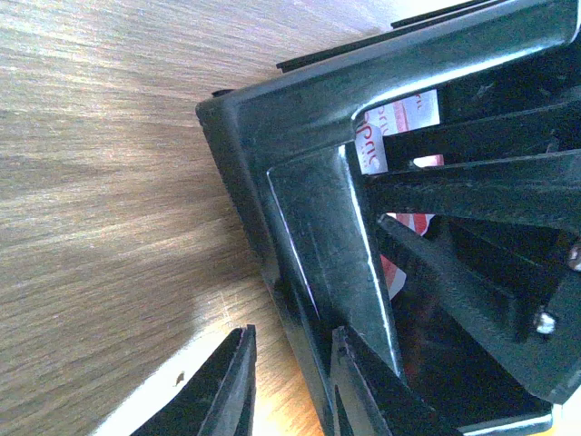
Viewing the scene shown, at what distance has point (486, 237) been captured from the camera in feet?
0.45

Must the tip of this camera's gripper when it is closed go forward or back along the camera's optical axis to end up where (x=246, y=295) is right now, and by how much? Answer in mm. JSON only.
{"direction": "forward", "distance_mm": 19}

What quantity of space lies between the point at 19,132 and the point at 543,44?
0.10 m

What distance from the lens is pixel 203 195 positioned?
99 millimetres

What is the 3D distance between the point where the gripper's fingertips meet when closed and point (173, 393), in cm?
3.4

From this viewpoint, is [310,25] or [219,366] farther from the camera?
[310,25]

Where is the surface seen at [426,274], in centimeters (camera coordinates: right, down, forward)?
(4.0, 1.6, 10.5)

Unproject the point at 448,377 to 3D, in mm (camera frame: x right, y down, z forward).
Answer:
(56, 55, 124)

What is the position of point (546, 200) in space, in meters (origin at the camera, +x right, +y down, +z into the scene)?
(0.054, -0.004, 0.073)

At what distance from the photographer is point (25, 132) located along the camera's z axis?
0.07 m

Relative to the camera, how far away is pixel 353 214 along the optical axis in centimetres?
7.6

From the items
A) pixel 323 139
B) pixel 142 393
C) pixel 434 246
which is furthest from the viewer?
pixel 434 246

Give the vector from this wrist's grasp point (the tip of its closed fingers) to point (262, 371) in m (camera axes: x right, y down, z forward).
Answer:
(-0.010, 0.017, 0.027)

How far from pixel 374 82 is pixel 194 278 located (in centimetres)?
6.8

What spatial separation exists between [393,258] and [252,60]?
0.07m

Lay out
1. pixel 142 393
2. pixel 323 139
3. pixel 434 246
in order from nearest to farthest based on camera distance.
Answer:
pixel 323 139, pixel 142 393, pixel 434 246

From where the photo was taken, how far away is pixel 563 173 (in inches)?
2.94

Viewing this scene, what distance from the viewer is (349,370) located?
0.238 feet

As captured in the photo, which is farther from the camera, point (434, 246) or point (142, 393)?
point (434, 246)

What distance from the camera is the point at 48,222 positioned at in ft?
0.23

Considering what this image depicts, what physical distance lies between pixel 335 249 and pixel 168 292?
46 mm

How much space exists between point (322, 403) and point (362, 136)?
0.09m

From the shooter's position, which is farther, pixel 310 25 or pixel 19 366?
pixel 310 25

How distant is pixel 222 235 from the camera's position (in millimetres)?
105

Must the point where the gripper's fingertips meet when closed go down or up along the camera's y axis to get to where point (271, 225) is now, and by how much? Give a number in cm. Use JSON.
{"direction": "up", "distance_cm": 3.3}

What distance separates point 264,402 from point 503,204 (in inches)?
3.88

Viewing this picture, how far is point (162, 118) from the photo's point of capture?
0.09 metres
